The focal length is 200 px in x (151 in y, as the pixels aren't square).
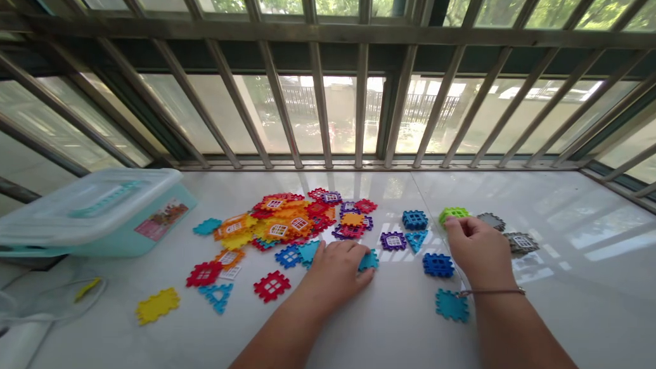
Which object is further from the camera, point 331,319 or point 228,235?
point 228,235

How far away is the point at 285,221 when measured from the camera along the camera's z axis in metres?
0.45

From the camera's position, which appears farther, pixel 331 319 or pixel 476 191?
pixel 476 191

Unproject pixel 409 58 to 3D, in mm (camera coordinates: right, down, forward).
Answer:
(173, -347, 410)

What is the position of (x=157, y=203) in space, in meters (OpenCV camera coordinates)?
(-0.344, 0.055, 0.463)

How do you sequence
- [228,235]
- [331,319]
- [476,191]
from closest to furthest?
[331,319], [228,235], [476,191]

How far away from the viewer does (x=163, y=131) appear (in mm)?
730

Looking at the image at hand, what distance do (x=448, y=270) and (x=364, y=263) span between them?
0.533 ft

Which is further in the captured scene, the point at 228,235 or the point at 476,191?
the point at 476,191

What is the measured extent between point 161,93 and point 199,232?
1.77 m

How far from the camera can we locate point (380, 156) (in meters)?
0.67

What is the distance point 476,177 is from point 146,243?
95.1 centimetres

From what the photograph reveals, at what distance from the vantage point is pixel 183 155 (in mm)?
806

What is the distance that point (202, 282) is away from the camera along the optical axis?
0.38 metres

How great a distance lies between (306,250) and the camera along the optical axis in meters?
0.41

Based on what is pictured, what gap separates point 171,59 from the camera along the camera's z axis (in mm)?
472

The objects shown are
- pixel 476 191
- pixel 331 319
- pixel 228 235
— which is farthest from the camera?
pixel 476 191

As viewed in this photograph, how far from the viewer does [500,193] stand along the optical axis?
710 millimetres

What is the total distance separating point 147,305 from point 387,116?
736 mm

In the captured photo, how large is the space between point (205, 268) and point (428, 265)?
1.410 feet

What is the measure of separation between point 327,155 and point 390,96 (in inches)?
10.96

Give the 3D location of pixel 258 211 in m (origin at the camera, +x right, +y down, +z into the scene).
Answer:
(-0.161, 0.088, 0.500)

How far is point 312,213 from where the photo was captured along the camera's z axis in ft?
1.61
